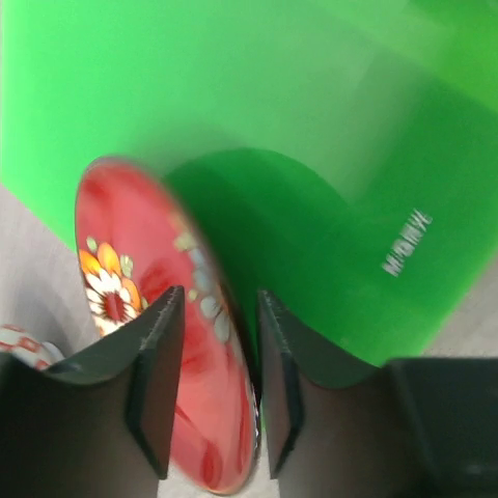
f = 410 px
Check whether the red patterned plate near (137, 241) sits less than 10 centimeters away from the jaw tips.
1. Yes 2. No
1
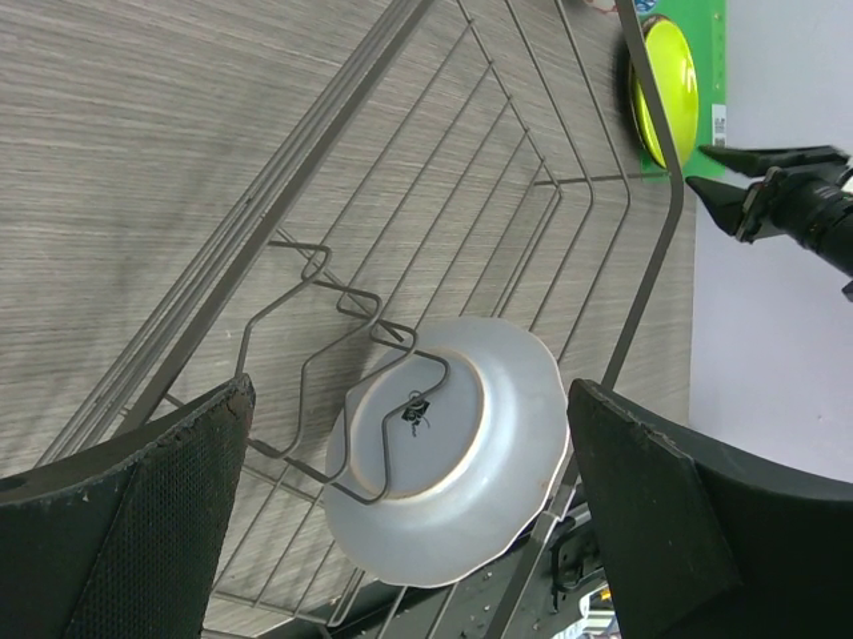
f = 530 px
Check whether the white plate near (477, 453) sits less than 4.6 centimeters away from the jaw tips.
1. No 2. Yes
1
